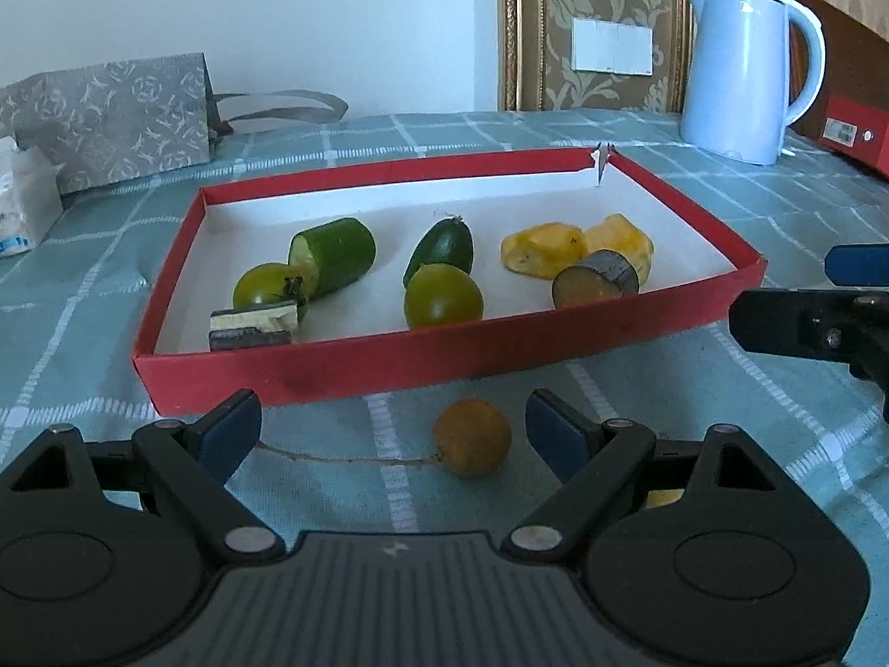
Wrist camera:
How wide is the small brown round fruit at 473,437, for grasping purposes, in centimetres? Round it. That'd be about 3 centimetres.
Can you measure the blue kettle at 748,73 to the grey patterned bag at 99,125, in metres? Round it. 0.76 metres
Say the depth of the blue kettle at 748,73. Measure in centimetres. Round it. Its depth is about 45 centimetres.
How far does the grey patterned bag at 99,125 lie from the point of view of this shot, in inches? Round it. The grey patterned bag at 99,125 sits about 16 inches away.
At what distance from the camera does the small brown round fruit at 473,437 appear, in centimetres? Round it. 15 centimetres, roughly.
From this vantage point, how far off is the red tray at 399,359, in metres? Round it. The red tray at 399,359 sits about 0.19 metres away.
